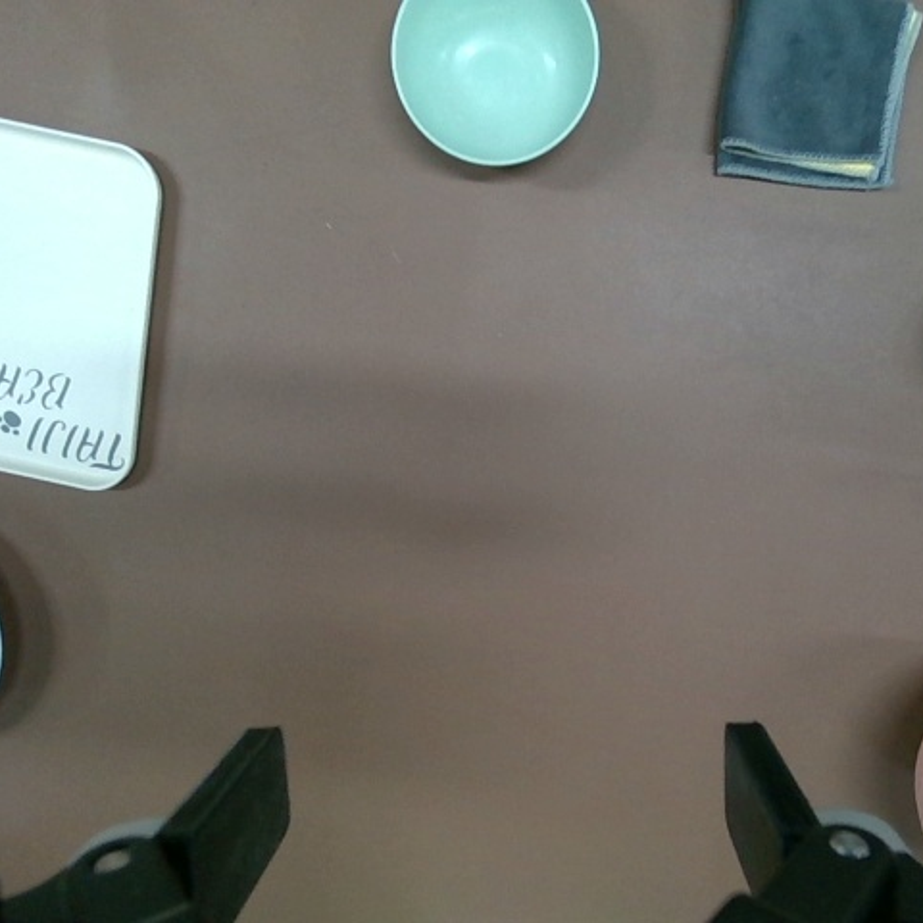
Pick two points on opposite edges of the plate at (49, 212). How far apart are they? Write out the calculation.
Physical size ≈ 26.6 cm
Opposite edges: (22, 474), (51, 129)
Size in the image = √((51 - 22)² + (474 - 129)²) = 346 px
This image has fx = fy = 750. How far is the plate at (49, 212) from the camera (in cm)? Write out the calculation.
Distance = focal length × physical size / size in the image = 750 × 26.6 / 346 = 57.7 cm
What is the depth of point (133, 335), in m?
0.569
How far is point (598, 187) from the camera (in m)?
0.537
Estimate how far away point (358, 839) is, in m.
0.644
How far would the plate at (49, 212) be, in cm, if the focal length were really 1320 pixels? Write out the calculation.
Distance = focal length × physical size / size in the image = 1320 × 26.6 / 346 = 101.5 cm
